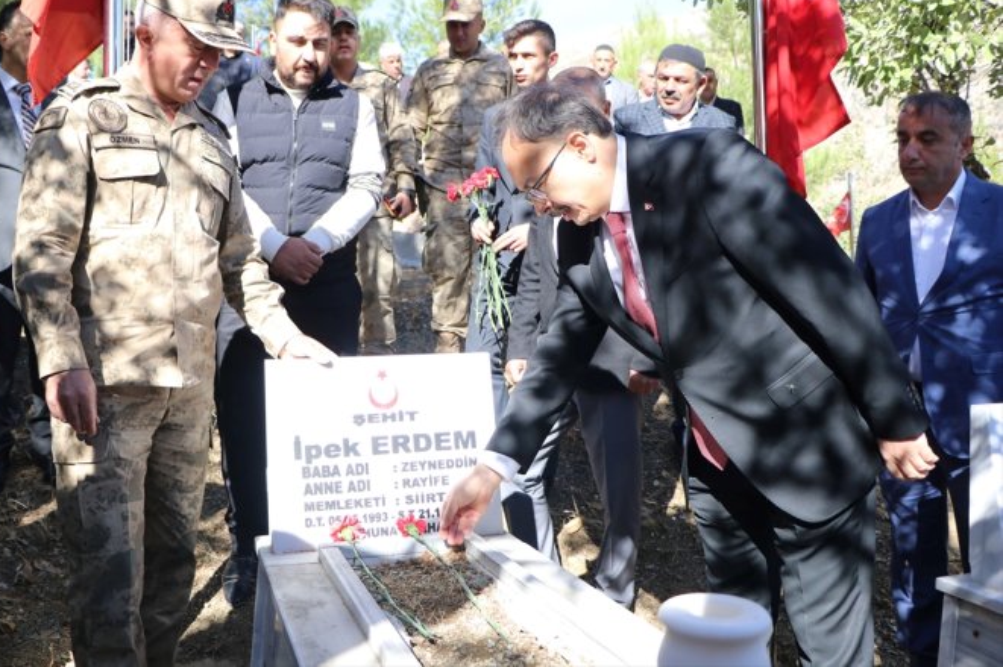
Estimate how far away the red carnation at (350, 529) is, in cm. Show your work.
Endpoints: (330, 534), (365, 534)
Real size ≈ 10.8 cm
Apparent size = 365 − 330 = 35 px
Focal length ≈ 1080 px
Depth = focal length × real size / apparent size = 1080 × 10.8 / 35 = 333.3 cm
